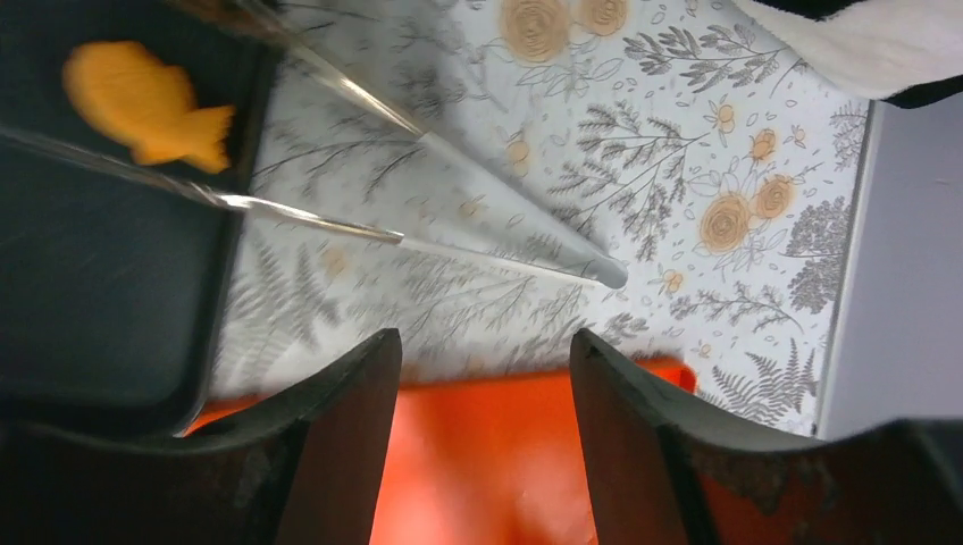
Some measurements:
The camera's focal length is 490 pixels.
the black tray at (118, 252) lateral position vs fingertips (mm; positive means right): -174
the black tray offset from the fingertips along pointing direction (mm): 76
